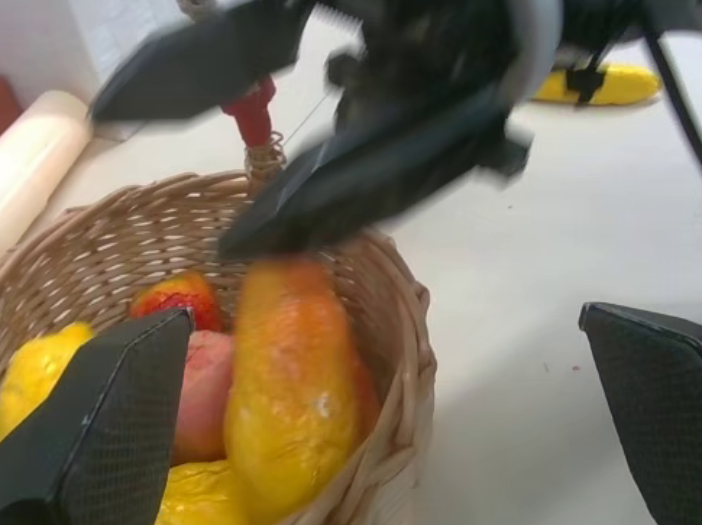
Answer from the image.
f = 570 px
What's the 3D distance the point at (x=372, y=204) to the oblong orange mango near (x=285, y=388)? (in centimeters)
The oblong orange mango near (x=285, y=388) lies at a distance from the point at (x=372, y=204) of about 9.0 cm.
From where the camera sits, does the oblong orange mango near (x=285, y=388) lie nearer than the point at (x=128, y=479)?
Nope.
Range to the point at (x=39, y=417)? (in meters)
Measured from the camera, the point at (x=39, y=417) is 0.062 m away.
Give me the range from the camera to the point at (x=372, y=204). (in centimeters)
From the viewpoint of this photo, the point at (x=372, y=204) is 12.5 cm away.
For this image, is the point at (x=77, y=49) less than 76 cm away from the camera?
Yep.
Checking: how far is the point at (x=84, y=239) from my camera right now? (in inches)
The distance from the camera to the point at (x=84, y=239) is 11.0 in.
